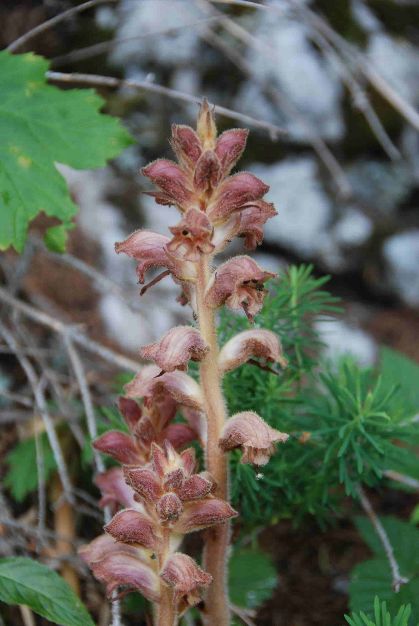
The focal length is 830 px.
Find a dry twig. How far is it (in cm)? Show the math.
Location: (384, 540)
Endpoints: (359, 485), (400, 586)
Span in pixels = √((400 - 359)² + (586 - 485)²) = 109 px
Physical span ≈ 3.6 cm
Distance = focal length × physical span / span in pixels = 830 × 3.6 / 109 = 27.4 cm
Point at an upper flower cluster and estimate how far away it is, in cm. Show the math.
Location: (205, 216)
Endpoints: (203, 101), (213, 306)
Span in pixels = √((213 - 203)² + (306 - 101)²) = 205 px
Physical span ≈ 5.6 cm
Distance = focal length × physical span / span in pixels = 830 × 5.6 / 205 = 22.7 cm
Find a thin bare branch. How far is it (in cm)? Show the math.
Location: (163, 92)
Endpoints: (45, 73), (285, 131)
Span in pixels = √((285 - 45)² + (131 - 73)²) = 247 px
Physical span ≈ 9.3 cm
Distance = focal length × physical span / span in pixels = 830 × 9.3 / 247 = 31.3 cm
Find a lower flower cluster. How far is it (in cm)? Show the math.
Location: (152, 506)
Endpoints: (152, 403), (152, 600)
Span in pixels = 600 - 403 = 197 px
Physical span ≈ 5.3 cm
Distance = focal length × physical span / span in pixels = 830 × 5.3 / 197 = 22.3 cm
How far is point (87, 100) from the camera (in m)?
0.314
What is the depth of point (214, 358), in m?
0.232
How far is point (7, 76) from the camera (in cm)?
30.8
